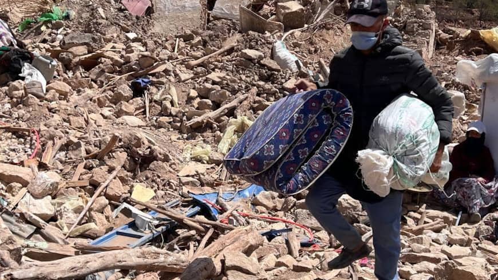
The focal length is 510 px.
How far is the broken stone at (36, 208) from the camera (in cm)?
487.1
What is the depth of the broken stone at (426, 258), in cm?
391.6
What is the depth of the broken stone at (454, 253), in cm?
422.7
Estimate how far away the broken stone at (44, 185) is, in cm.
530.9
